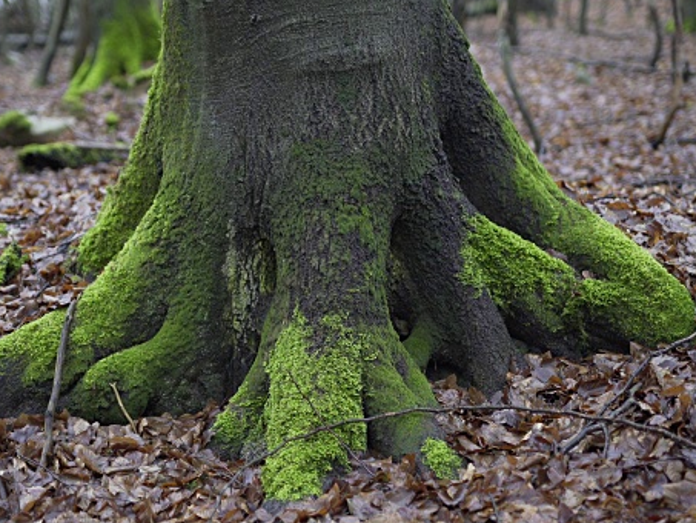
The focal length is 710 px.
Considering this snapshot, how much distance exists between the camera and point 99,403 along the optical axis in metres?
4.51

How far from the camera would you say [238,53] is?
4.33 metres

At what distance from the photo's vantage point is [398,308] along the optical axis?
479 centimetres

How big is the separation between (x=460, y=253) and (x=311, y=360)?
126 centimetres

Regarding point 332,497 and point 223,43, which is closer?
point 332,497

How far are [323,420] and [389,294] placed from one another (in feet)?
3.70

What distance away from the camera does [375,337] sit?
166 inches

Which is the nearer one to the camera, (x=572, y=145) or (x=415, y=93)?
(x=415, y=93)

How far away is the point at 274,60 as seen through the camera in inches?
168

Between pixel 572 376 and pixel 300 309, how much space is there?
176 cm

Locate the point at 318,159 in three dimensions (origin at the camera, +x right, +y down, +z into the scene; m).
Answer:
(-0.18, -0.61, 4.28)

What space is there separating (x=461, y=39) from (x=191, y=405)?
304 centimetres

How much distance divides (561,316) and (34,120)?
36.0 feet

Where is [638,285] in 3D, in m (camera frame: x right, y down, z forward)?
(1.89, 0.16, 4.72)

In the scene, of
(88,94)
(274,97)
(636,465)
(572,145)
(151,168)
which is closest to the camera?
(636,465)

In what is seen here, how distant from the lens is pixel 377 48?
4297 millimetres

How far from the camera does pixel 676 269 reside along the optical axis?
16.9 ft

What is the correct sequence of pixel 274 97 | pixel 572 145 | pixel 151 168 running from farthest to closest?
pixel 572 145, pixel 151 168, pixel 274 97

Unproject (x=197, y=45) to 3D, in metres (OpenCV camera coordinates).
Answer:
(-0.96, -1.37, 4.50)

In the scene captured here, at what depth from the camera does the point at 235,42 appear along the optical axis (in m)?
4.32

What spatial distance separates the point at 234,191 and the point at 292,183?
0.41 metres

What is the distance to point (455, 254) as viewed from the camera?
4.63 m
